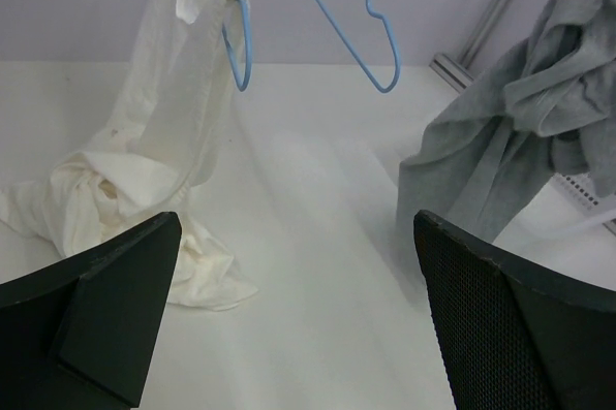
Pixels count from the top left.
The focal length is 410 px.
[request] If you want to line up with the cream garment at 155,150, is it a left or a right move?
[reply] Left
